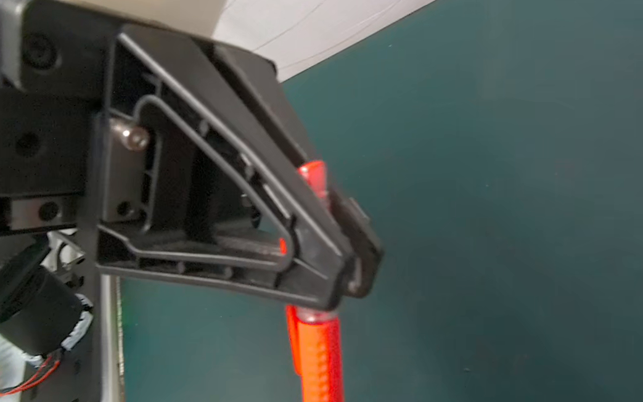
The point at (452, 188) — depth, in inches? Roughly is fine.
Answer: 16 inches.
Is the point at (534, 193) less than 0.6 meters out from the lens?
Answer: Yep
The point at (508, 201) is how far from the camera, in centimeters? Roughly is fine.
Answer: Roughly 36 centimeters.
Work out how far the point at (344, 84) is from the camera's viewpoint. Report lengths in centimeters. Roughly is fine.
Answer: Roughly 61 centimeters.
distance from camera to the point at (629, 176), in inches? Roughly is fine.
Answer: Around 14 inches.
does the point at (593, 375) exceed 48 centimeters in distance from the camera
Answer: Nope
